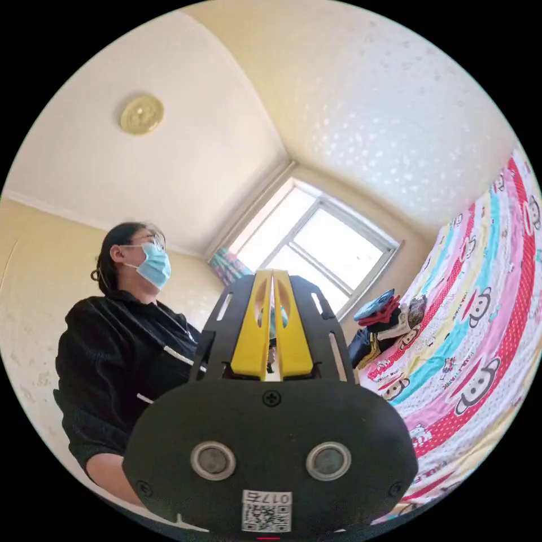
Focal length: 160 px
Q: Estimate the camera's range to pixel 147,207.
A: Around 139 centimetres
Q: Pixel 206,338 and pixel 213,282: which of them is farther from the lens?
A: Pixel 213,282
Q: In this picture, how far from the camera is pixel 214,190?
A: Around 184 centimetres
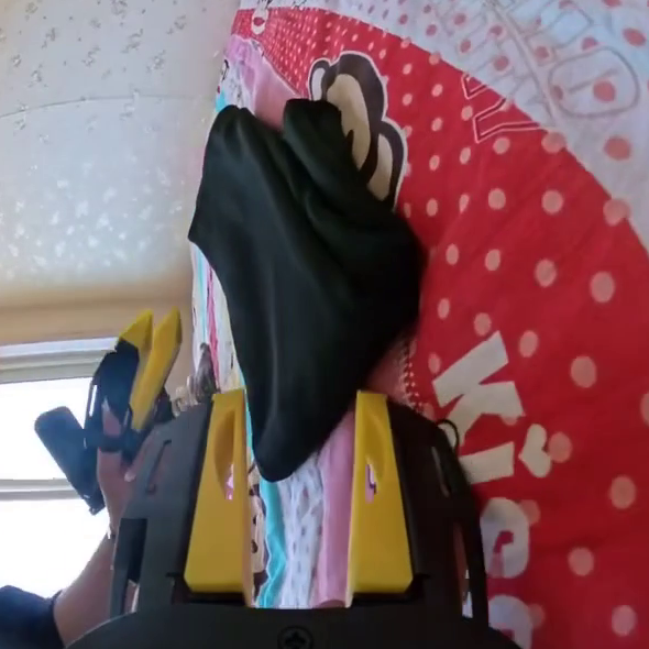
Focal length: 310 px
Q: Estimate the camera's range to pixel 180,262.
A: Around 162 centimetres
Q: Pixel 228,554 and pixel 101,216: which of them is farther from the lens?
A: Pixel 101,216
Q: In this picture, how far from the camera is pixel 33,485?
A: Around 102 centimetres
